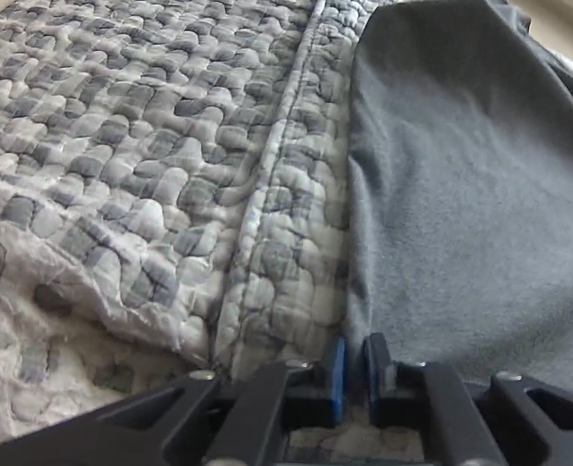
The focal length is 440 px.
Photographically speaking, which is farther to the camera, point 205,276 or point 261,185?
point 261,185

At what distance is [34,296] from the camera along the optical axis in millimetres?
145

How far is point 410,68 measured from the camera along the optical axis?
26.4cm

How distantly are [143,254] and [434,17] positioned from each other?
0.791 ft

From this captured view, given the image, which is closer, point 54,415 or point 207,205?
point 54,415

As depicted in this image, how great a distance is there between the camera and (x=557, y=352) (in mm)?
180

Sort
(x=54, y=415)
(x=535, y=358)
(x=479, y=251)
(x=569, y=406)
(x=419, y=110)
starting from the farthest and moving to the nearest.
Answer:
(x=419, y=110), (x=479, y=251), (x=535, y=358), (x=54, y=415), (x=569, y=406)

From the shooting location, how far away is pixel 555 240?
0.21 metres

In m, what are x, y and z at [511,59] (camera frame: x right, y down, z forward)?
(0.160, -0.129, 0.271)

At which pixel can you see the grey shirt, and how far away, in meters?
(504, 191), 0.224 meters

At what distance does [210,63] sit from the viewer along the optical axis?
258 mm

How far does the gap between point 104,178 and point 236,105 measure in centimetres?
8.7

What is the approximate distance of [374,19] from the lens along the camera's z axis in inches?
10.51

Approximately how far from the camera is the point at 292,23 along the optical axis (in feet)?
0.97

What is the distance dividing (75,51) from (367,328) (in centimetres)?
24.0

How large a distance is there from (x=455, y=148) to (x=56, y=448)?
23.9cm

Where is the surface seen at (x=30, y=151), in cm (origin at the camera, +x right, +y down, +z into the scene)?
(-13.4, -4.2, 19.6)

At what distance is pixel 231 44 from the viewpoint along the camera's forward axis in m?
0.27
